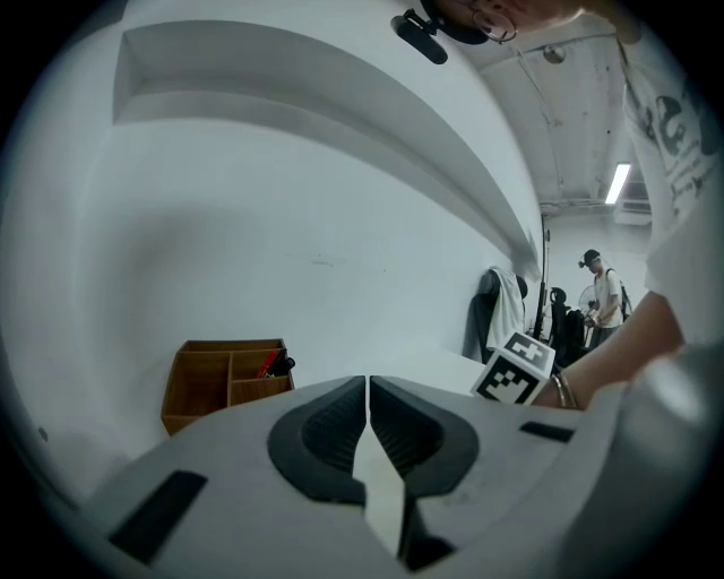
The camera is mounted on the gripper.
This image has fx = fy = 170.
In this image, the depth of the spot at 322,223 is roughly 36 cm.
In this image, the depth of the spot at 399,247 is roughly 50 cm.
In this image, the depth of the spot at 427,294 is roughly 59 cm.
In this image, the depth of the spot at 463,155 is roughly 47 cm.
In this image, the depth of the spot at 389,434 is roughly 8 cm.
